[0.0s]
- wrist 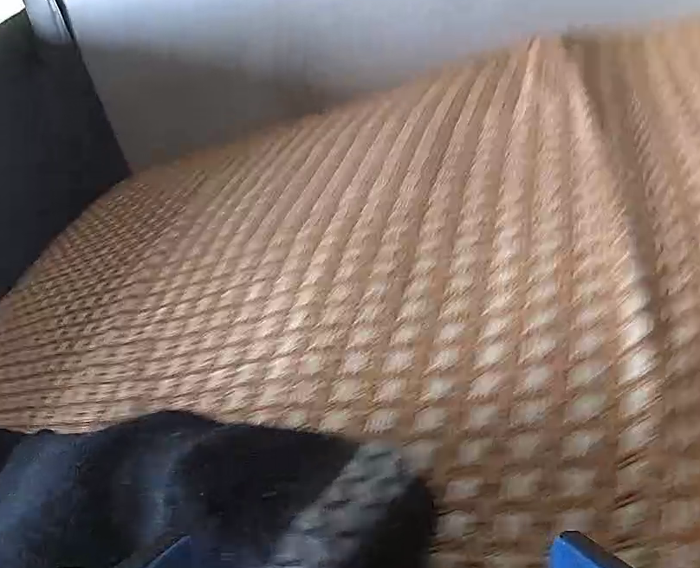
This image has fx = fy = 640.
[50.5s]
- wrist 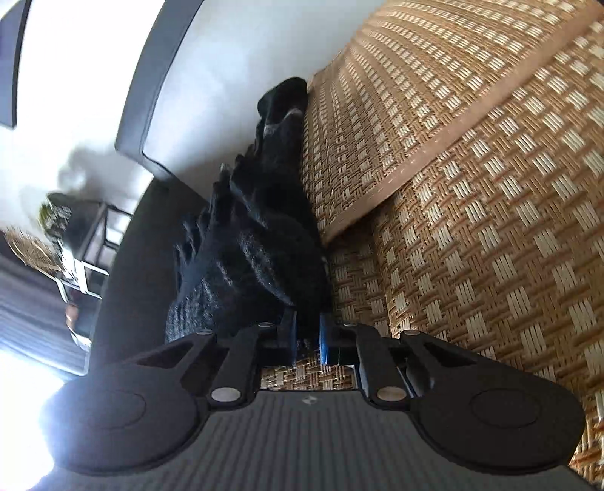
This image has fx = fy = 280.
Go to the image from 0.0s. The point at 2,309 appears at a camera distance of 60 cm.
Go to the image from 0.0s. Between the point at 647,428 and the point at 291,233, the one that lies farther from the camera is the point at 291,233.
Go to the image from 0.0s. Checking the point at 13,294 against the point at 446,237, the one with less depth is the point at 446,237.
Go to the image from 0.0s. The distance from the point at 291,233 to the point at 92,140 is 42 cm.
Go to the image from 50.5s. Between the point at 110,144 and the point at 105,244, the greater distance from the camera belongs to the point at 105,244.
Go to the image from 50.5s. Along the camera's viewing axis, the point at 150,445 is 4 cm out.
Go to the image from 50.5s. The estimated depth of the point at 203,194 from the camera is 80 cm.
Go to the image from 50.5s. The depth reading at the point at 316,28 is 44 cm.
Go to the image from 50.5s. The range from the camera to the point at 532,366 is 7 cm.
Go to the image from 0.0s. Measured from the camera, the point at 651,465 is 20 cm away.
